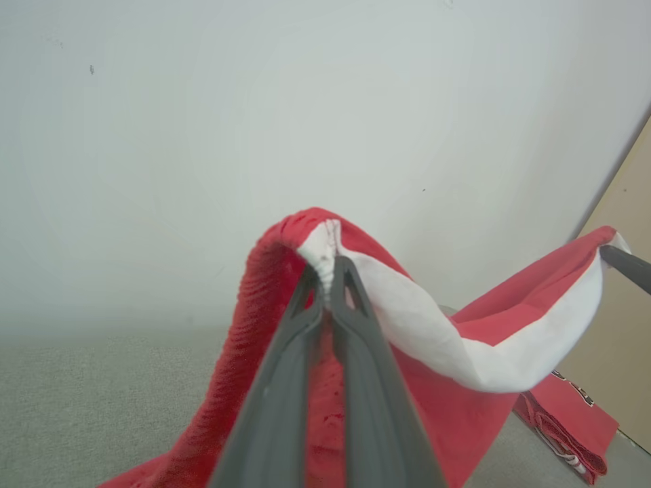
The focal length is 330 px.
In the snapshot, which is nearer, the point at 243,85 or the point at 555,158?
the point at 243,85

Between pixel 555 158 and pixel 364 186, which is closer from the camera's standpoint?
pixel 364 186

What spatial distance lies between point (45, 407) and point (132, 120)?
0.313 metres

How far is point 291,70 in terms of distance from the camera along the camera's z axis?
0.462 metres

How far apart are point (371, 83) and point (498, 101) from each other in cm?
33.0

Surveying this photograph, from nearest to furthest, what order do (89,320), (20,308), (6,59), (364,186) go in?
(6,59), (20,308), (89,320), (364,186)

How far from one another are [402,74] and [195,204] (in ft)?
1.302

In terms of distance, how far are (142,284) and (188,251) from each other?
80mm

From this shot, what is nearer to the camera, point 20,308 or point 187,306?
point 20,308

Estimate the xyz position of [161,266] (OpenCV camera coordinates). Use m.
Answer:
(-0.241, 0.034, 0.477)

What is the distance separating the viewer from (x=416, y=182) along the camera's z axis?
67.2 centimetres

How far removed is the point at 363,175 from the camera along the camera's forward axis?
1.974ft

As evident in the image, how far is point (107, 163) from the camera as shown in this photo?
1.285 feet

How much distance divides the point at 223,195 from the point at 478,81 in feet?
1.755

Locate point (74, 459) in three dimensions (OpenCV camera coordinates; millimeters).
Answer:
(-183, 158, 221)

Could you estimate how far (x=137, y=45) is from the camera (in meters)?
0.361

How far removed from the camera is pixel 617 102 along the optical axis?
2.474ft

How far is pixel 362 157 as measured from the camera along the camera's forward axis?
1.921ft

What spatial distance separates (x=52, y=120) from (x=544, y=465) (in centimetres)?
70.5

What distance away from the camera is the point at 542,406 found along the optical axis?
0.444 meters

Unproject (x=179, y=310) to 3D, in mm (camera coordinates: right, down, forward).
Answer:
(-235, 107, 521)

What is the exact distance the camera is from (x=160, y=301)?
49.8 centimetres

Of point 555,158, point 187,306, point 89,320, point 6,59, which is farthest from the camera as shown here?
point 555,158
